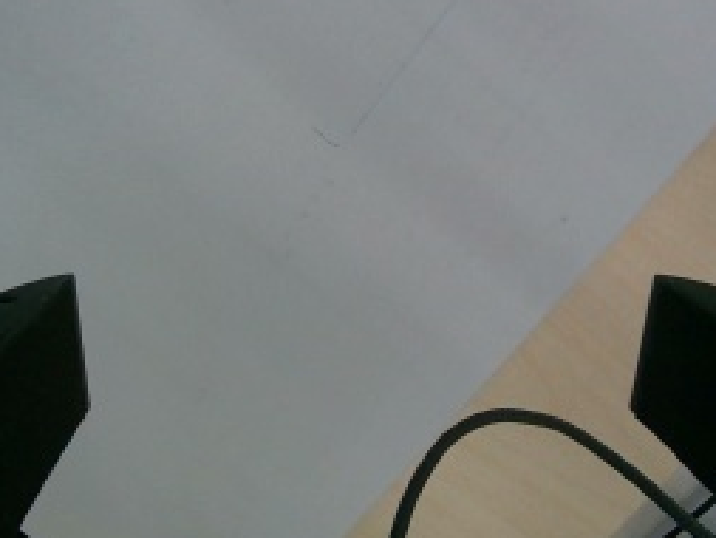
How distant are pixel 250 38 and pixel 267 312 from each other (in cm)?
13.7

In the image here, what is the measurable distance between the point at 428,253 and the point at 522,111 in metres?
0.083

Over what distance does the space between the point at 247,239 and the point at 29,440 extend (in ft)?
0.785

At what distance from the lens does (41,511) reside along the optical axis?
1.074 feet

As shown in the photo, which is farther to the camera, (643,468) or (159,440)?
(643,468)

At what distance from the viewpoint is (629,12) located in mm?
305

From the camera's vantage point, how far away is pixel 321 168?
307mm

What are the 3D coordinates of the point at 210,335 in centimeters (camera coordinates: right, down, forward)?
(-7.8, 3.5, 31.8)

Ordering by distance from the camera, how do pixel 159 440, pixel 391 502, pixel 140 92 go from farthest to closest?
pixel 391 502 → pixel 159 440 → pixel 140 92

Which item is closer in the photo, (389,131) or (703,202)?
(389,131)

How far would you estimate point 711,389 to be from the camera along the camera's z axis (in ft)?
0.288

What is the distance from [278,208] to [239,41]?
84 millimetres

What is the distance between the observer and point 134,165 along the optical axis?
301 millimetres

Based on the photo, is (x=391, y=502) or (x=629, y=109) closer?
(x=629, y=109)

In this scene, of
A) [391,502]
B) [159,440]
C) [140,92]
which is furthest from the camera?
[391,502]

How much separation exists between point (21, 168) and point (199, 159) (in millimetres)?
92

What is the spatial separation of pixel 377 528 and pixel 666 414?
0.970ft

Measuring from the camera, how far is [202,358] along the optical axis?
0.319 metres

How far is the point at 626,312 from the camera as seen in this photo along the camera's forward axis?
13.61 inches

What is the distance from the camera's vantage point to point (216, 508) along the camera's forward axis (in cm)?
33.4

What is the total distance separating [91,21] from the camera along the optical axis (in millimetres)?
288

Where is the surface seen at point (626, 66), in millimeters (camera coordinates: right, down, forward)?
(129, -98, 310)

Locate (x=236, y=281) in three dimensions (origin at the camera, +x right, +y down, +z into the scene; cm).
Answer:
(-6.3, 0.7, 31.4)
